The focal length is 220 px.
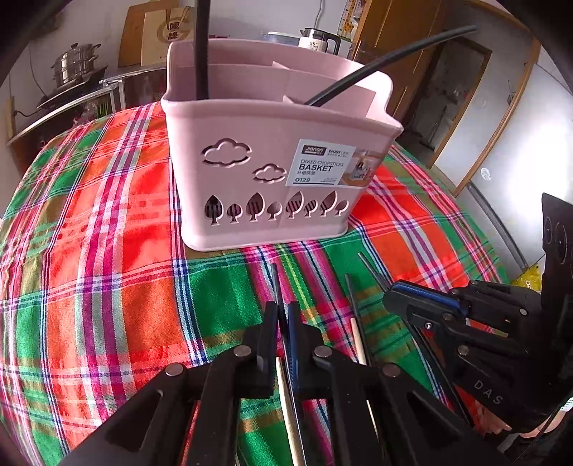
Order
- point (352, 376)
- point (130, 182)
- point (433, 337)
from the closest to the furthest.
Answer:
1. point (352, 376)
2. point (433, 337)
3. point (130, 182)

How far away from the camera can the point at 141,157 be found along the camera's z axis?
8.00 inches

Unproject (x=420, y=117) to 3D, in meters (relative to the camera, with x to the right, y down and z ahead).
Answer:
(2.111, -2.051, 2.439)

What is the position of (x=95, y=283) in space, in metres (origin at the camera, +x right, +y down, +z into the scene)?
(-0.137, 0.024, 0.115)

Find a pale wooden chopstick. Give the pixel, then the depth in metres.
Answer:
[287, 402], 0.107 metres

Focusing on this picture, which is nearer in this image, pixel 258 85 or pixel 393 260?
pixel 258 85

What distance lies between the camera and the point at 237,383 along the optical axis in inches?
2.60

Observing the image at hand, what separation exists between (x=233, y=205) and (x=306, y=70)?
13.3 centimetres

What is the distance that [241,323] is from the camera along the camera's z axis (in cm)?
13.3

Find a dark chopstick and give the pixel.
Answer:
(275, 283)

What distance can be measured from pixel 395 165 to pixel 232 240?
30.4 cm

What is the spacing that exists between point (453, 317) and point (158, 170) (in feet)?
0.920

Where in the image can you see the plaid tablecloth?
[107,251]

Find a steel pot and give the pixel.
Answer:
(75, 61)

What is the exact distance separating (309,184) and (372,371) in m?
0.113

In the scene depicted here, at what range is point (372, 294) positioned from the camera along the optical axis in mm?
166

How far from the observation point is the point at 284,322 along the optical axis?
0.113 m

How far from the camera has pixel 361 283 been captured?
170 millimetres

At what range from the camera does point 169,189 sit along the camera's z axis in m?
0.183

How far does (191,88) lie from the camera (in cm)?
9.3
